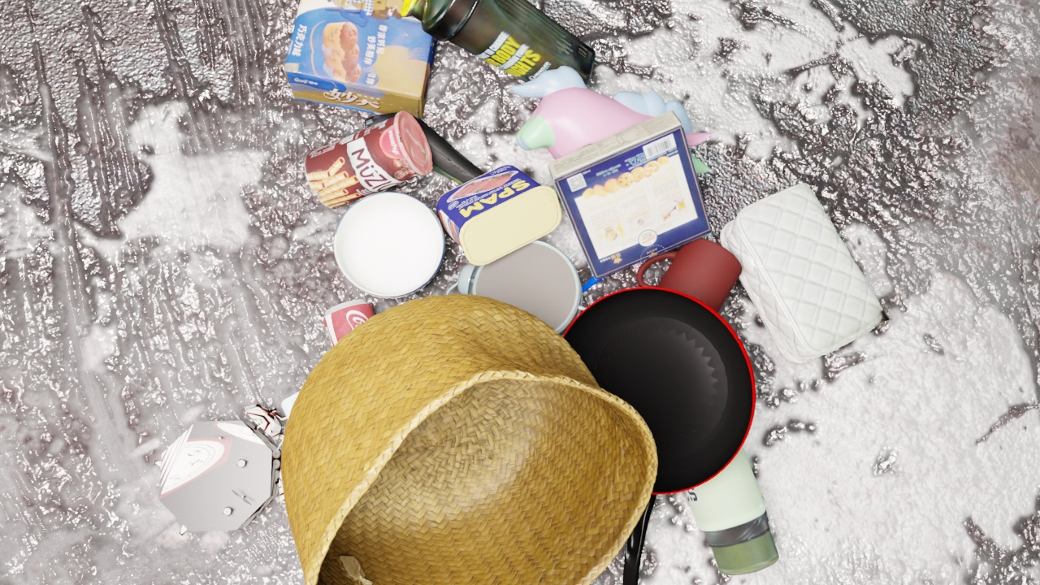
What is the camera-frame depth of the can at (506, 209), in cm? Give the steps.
Edges: (451, 236), (551, 187)
True span across the view ≈ 12.4 cm
Span in the image = √((551 - 451)² + (236 - 187)²) = 111 px
Focal length ≈ 750 px
Distance from the camera = focal length × true span / span in the image = 750 × 12.4 / 111 = 83.8 cm
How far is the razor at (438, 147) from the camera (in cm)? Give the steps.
Edges: (381, 114), (477, 177)
True span across the view ≈ 13.3 cm
Span in the image = √((477 - 381)² + (177 - 114)²) = 115 px
Distance from the camera = focal length × true span / span in the image = 750 × 13.3 / 115 = 86.7 cm
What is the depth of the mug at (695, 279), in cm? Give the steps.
Edges: (645, 261), (731, 289)
True span across the view ≈ 10.5 cm
Span in the image = √((731 - 645)² + (289 - 261)²) = 90 px
Distance from the camera = focal length × true span / span in the image = 750 × 10.5 / 90 = 87.5 cm
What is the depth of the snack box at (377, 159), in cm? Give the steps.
Edges: (307, 181), (427, 138)
True span across the view ≈ 13.8 cm
Span in the image = √((427 - 307)² + (181 - 138)²) = 127 px
Distance from the camera = focal length × true span / span in the image = 750 × 13.8 / 127 = 81.5 cm
